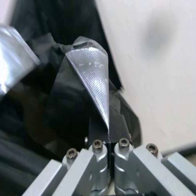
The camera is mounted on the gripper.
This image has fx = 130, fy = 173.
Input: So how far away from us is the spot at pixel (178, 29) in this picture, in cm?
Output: 40.3 cm
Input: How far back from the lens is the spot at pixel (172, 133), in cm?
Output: 57.6 cm
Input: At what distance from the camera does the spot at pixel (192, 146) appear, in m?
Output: 0.595 m
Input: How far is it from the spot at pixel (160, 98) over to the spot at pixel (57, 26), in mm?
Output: 408 mm
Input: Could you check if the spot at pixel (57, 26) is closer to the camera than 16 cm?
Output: no
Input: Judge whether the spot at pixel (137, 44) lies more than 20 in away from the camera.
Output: no
